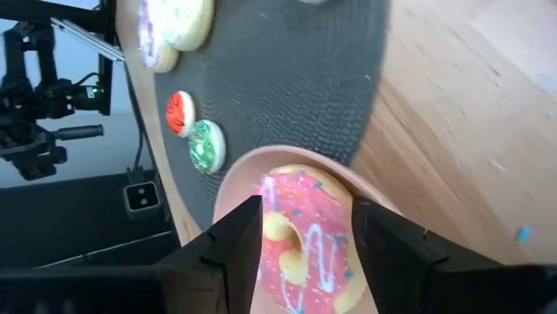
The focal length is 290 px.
To close up the packing gap between the gripper and the lilac donut at pixel (x=159, y=55), which direction should the lilac donut at pixel (x=159, y=55) be pushed, as seen from the camera, right or left?
Answer: right
A laser rangefinder at the camera fires one pulse that strikes both the pink-frosted donut at pixel (x=310, y=275) and the white donut at pixel (x=188, y=16). Does the reflection off the pink-frosted donut at pixel (x=310, y=275) come back earlier?
Answer: yes
If every pixel's y is replaced by the image height minus y, which side of the lilac donut at pixel (x=159, y=55) does the pink-frosted donut at pixel (x=310, y=275) land on, left or right?
Answer: right
Suppose the robot is aiming for the pink-frosted donut at pixel (x=310, y=275) but is positioned above the white donut at pixel (x=188, y=16) by mistake. To fix this, should it move left or right?
Answer: right
